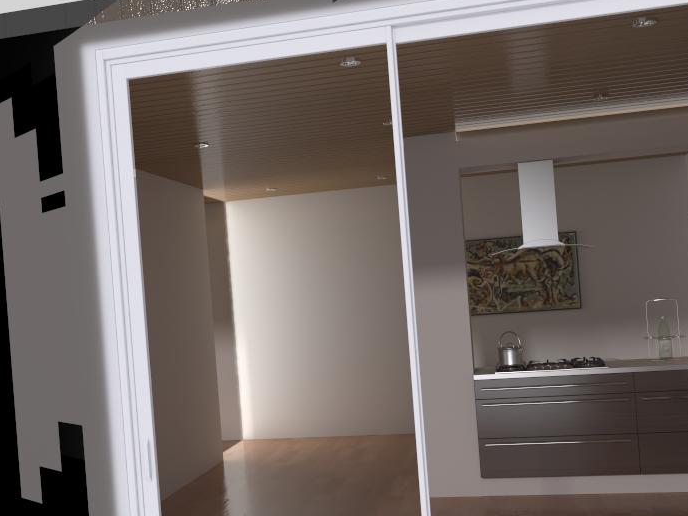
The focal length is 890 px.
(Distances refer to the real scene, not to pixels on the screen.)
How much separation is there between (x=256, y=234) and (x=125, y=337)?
6527 mm

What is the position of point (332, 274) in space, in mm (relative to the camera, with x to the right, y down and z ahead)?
(-130, 183, 9770)

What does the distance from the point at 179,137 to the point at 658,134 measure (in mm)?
3341

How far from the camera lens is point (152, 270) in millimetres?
7273

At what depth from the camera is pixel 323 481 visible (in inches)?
292

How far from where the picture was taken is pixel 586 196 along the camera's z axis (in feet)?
30.7

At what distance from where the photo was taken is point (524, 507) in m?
6.16

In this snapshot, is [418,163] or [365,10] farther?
[418,163]

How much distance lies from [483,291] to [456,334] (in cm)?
294

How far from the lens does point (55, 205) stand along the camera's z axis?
348 cm

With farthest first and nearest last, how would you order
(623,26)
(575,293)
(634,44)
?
(575,293), (634,44), (623,26)

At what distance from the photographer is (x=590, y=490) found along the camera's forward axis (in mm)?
6433

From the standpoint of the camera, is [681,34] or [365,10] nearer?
[365,10]

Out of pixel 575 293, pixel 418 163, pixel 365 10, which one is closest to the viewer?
pixel 365 10

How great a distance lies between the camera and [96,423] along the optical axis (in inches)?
135

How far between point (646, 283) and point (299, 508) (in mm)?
4639

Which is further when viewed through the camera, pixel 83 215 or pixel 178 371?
pixel 178 371

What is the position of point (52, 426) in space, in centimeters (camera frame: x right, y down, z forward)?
(-117, 67, 345)

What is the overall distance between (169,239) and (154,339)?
995mm

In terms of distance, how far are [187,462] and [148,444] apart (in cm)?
445

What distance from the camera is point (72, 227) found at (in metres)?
3.46

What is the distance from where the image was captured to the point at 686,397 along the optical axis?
20.5 feet

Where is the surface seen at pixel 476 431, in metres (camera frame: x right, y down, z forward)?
(0.98, 1.28, 6.58)
